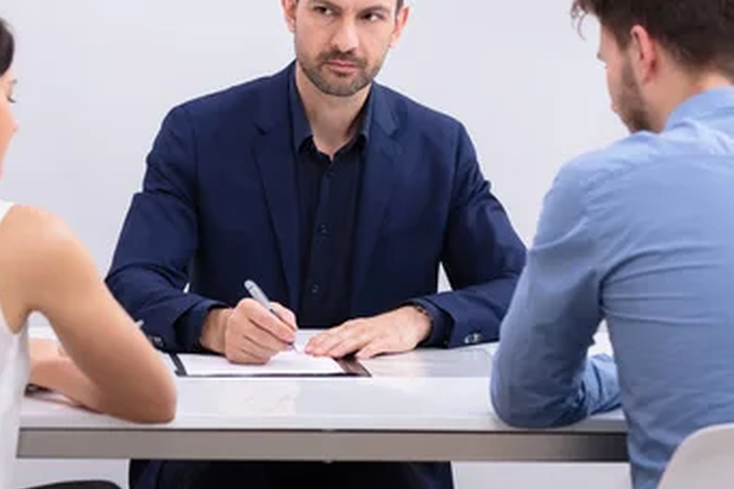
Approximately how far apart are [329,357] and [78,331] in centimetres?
68

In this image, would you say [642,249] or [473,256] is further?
[473,256]

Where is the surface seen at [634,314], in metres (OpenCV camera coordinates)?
(0.34, 0.09, 2.25)

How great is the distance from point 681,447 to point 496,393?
1.26 ft

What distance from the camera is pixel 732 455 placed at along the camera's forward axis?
2035 millimetres

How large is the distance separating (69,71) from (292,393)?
6.23ft

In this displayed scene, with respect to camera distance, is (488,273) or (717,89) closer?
(717,89)

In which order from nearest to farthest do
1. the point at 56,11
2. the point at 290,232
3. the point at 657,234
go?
the point at 657,234 < the point at 290,232 < the point at 56,11

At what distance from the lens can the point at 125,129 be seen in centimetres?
420

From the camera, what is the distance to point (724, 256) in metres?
2.19

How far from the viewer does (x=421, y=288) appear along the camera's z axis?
333cm

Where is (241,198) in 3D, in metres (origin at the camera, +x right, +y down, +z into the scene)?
(-0.23, -0.09, 3.25)

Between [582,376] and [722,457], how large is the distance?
1.26 feet

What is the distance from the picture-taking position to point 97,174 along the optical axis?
421 cm

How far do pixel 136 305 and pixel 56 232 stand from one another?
2.71 feet

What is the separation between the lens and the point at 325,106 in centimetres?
327

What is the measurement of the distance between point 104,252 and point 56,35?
1.74 ft

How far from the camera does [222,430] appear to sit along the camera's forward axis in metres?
2.31

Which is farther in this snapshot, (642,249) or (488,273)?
(488,273)

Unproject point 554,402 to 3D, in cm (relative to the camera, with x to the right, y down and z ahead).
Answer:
(25, 21, 233)

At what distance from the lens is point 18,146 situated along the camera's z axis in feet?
13.8

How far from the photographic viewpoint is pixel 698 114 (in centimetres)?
235

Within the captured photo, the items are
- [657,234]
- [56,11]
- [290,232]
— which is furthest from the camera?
[56,11]
